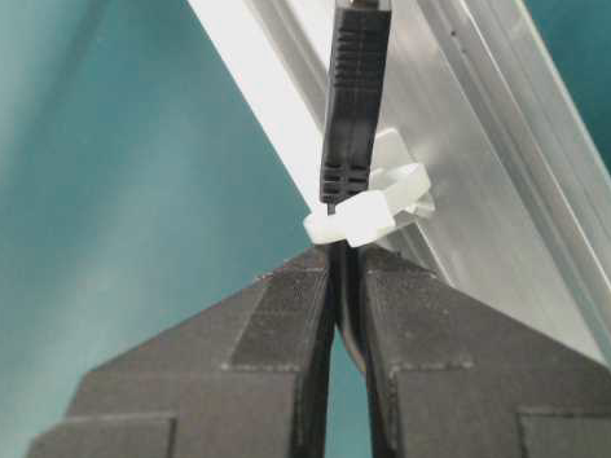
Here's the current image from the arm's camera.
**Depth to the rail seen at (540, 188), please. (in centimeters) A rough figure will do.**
19 centimetres

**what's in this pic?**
Dark gripper fingers by a black cable-like part with a white plastic band on it, next to a silver metal rail over a teal surface.

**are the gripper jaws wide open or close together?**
close together

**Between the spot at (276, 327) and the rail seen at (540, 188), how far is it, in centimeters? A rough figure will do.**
10 centimetres

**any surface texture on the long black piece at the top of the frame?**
Yes, it has rows of small ridges or slots across it.

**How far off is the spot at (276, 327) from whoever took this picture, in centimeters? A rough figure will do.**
10 centimetres

